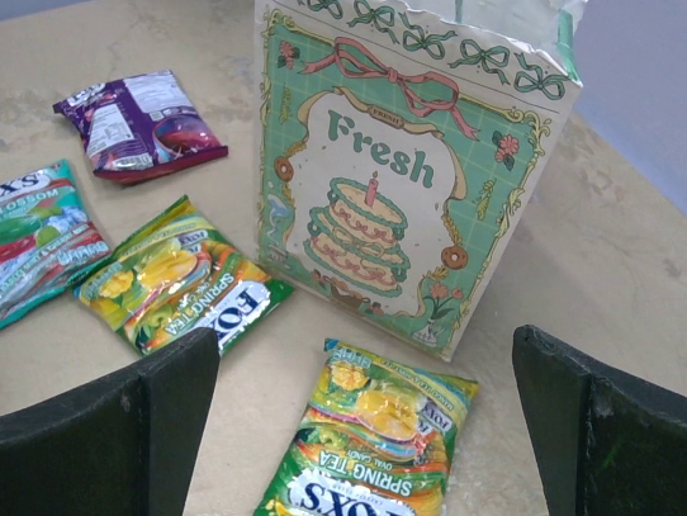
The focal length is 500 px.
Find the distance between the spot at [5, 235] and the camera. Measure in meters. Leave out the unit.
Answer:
0.46
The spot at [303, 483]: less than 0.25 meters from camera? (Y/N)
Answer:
N.
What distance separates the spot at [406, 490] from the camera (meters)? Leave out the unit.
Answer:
0.36
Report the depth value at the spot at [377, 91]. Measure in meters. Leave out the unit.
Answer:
0.31
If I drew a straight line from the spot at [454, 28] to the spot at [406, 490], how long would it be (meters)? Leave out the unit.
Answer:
0.30
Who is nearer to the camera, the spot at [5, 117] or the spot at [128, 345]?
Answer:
spot at [128, 345]
